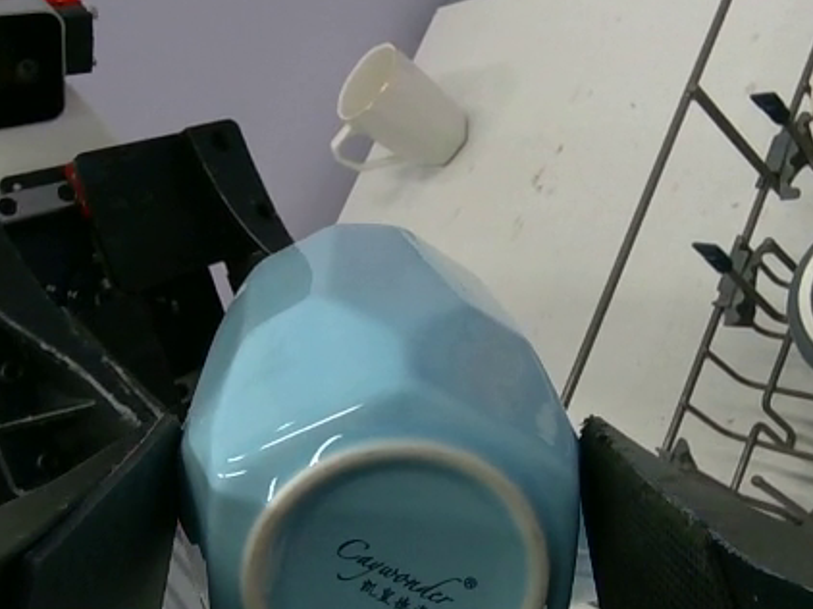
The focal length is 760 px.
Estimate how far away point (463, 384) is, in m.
0.113
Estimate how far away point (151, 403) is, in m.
0.196
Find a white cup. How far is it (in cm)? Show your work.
Position in the image: (393, 103)
Opposite edges: (343, 83), (436, 165)
Apparent span = sqrt((436 - 343)**2 + (165 - 83)**2) = 124 px
Actual span ~ 12.1 cm
Distance = focal length * actual span / apparent span = 760 * 12.1 / 124 = 74.2 cm
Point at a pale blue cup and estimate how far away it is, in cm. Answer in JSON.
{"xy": [380, 440], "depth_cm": 10.5}
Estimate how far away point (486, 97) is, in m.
0.758
